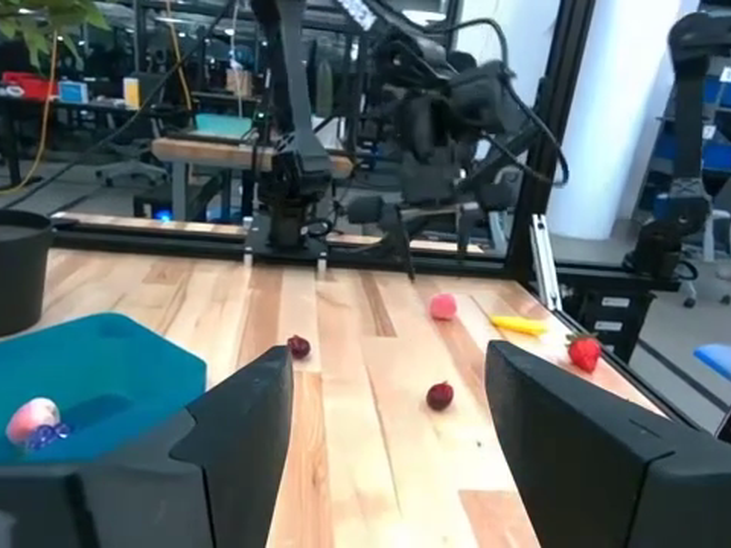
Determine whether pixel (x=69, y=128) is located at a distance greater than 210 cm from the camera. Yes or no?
yes
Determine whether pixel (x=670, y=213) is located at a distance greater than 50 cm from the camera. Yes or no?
yes
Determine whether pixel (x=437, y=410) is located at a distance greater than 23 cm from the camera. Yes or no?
yes
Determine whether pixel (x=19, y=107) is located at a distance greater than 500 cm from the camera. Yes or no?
no
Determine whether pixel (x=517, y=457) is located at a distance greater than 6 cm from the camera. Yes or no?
yes
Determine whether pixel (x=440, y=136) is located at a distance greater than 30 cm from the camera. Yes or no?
yes
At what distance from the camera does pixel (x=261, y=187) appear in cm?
74.3 cm
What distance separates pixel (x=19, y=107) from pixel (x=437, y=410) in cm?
449.6 cm
